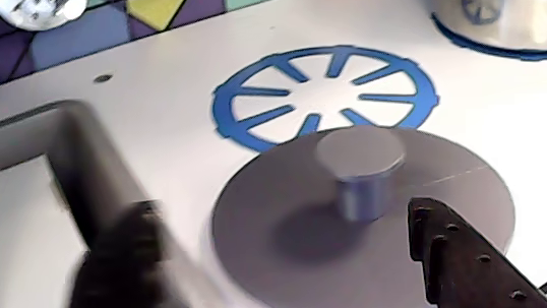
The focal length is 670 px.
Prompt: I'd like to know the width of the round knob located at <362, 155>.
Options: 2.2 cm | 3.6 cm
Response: 2.2 cm

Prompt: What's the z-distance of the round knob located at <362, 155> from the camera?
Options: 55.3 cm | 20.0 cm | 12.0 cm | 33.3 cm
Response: 20.0 cm

